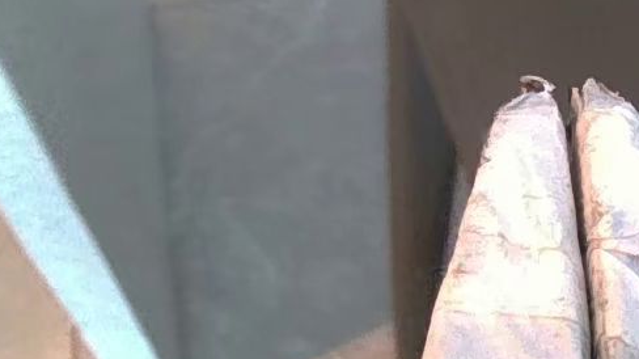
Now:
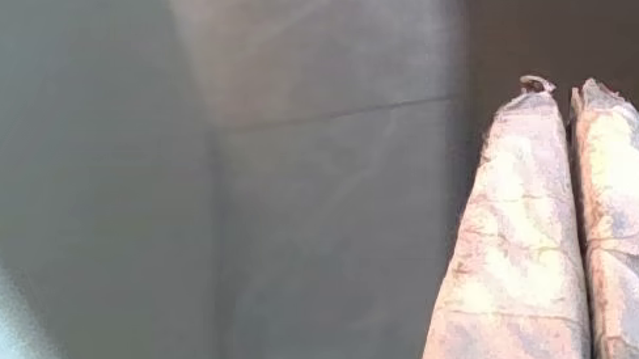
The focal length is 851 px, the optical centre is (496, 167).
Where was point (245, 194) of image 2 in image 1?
[185, 63]
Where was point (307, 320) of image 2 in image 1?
[248, 170]
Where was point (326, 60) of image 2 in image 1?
out of view
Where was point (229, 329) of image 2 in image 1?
[176, 179]
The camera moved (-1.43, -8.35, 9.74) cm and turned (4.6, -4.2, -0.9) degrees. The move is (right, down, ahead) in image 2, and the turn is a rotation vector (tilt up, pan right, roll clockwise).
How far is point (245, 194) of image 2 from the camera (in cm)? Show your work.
Match in image 1: (185, 63)
Lens distortion: small
Corrected for the turn = (185, 63) rotated by (-4.6, 4.2, 0.9) degrees = (257, 129)
Disparity in y = 129 - 194 = -65 px
Pixels from centre = 129 - 167 = -38 px
Depth = (focal length * move down - pixels from centre * move ahead) / disparity = (851 * (-8.35) - (-38) * 9.74) / (-65) = (-7105.85 - (-370.12)) / (-65) = -6735.73 / (-65) = 103.6 cm
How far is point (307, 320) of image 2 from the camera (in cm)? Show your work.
Match in image 1: (248, 170)
Lens distortion: small
Corrected for the turn = (248, 170) rotated by (-4.6, 4.2, 0.9) degrees = (313, 234)
Disparity in y = 234 - 320 = -86 px
Pixels from centre = 234 - 167 = 67 px
Depth = (focal length * move down - pixels from centre * move ahead) / disparity = (851 * (-8.35) - 67 * 9.74) / (-86) = (-7105.85 - 652.58) / (-86) = -7758.43 / (-86) = 90.2 cm
